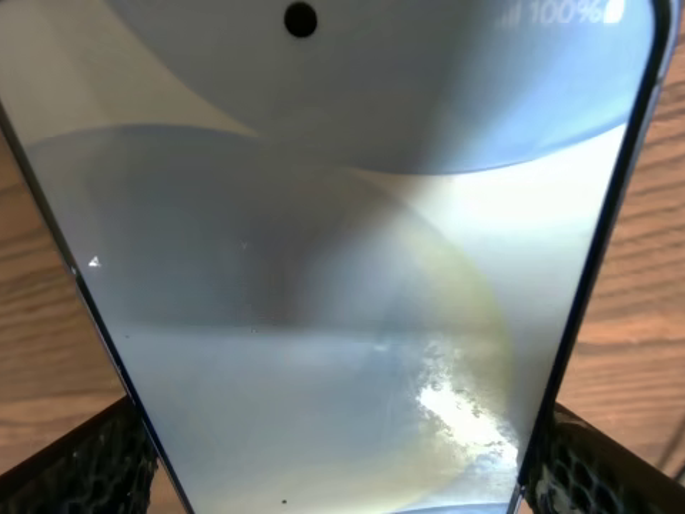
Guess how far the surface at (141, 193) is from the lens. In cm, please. 6.2 centimeters
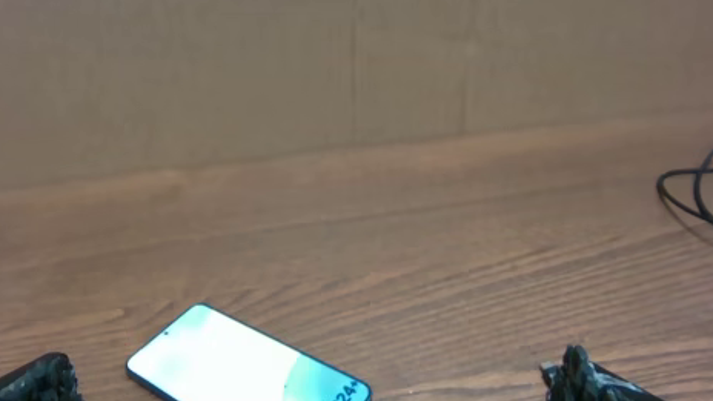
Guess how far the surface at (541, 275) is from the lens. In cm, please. 42.3 centimeters
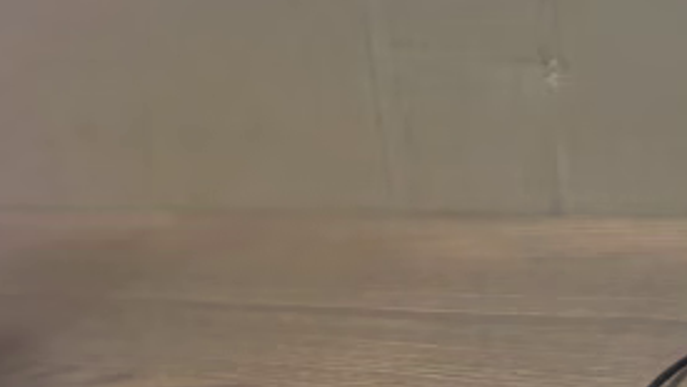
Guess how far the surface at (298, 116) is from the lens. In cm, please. 72.9 centimeters
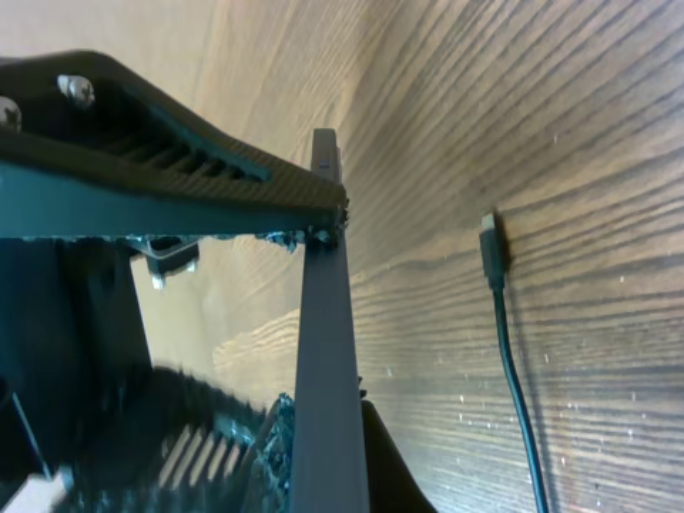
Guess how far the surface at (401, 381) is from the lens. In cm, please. 29.3 centimeters
